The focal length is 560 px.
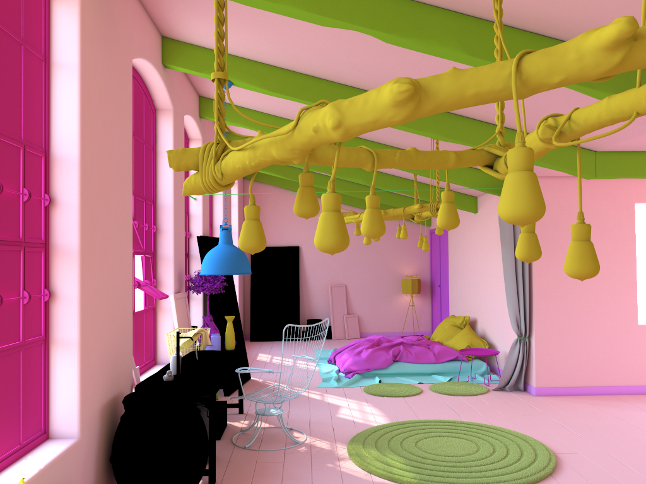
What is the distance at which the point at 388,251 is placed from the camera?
13.5m

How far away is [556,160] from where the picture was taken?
580 centimetres

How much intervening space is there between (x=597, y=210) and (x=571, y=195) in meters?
0.40

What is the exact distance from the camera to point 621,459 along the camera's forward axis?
16.5 feet

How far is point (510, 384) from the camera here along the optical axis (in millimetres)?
7674

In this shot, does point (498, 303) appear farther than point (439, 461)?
Yes

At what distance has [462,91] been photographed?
131 centimetres

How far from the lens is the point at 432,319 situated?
43.9 ft

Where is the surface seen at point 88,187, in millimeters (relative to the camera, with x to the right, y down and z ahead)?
(-1553, -404, 3707)

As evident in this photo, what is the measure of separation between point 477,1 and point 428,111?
262 centimetres

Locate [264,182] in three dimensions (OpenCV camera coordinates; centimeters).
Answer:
(-139, -157, 1329)

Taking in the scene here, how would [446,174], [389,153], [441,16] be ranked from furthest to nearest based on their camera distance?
[441,16]
[446,174]
[389,153]

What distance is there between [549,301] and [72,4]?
6455 mm

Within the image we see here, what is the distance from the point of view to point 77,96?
142 inches

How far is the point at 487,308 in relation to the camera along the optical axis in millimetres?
9325

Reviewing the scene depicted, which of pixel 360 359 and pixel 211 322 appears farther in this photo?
pixel 360 359

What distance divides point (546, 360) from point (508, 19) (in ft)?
16.8

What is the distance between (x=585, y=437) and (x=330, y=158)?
4928mm

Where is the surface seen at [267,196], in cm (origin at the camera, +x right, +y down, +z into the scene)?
(-134, -125, 1341)

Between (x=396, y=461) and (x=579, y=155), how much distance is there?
3.86 metres

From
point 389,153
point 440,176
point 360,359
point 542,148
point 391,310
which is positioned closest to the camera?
point 542,148

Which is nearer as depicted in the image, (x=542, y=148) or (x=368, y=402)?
(x=542, y=148)

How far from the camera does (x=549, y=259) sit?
749 cm
